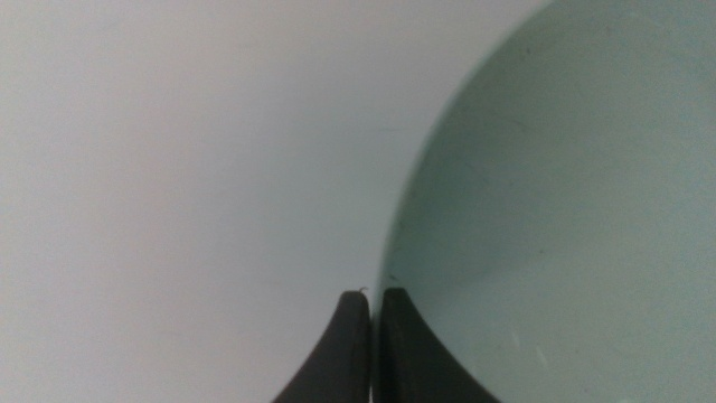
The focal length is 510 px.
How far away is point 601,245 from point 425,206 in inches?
2.23

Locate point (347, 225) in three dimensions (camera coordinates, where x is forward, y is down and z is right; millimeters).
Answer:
(276, 12, -9)

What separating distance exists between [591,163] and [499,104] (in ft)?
0.111

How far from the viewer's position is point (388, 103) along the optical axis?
287mm

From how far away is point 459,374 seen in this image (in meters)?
0.081

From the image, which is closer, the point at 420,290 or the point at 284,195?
the point at 420,290

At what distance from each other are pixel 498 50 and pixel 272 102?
0.138 metres

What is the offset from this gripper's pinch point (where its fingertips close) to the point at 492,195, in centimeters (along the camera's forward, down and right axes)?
(2.5, -3.1, 3.3)

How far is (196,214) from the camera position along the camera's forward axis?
26.4 cm

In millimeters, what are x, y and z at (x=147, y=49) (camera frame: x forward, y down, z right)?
(268, -81, -114)

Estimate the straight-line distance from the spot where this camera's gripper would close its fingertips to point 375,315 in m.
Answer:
0.012

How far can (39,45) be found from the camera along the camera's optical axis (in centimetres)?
25.9

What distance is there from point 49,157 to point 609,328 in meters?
0.260

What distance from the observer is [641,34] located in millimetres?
151

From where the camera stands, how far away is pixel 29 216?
0.820 ft

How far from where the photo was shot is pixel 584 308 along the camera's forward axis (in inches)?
5.99

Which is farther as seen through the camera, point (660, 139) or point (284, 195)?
point (284, 195)

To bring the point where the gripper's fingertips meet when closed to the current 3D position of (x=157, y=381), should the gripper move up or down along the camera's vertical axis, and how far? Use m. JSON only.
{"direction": "down", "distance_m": 0.059}

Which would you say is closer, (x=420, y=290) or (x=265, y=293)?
(x=420, y=290)

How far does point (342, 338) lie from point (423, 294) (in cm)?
5.1

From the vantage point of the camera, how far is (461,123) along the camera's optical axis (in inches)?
5.56

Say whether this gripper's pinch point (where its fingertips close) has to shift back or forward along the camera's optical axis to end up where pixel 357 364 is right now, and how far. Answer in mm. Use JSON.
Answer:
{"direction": "back", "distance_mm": 33}

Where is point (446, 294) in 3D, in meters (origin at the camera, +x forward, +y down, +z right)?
(0.142, 0.025, 0.023)

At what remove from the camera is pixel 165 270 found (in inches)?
10.17

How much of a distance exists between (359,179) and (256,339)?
101 millimetres
